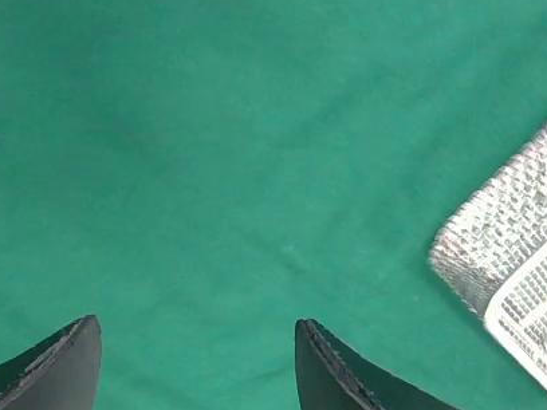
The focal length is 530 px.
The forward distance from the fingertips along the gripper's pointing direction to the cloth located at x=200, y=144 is 0.13 m.
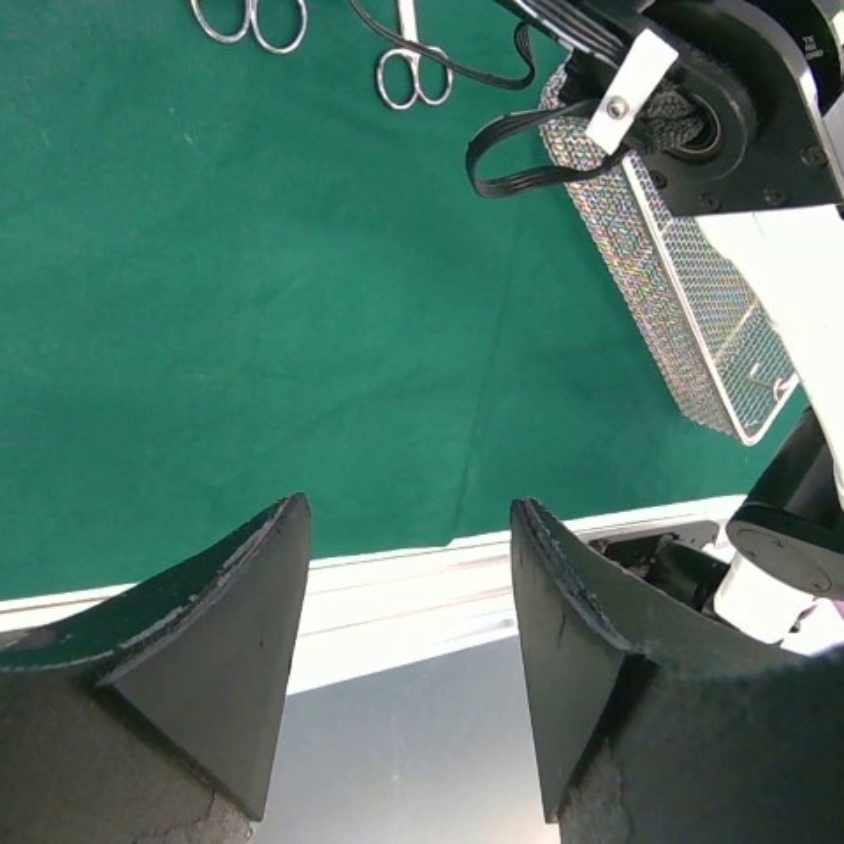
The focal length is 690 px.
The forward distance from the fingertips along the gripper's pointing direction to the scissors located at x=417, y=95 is 0.29 m.
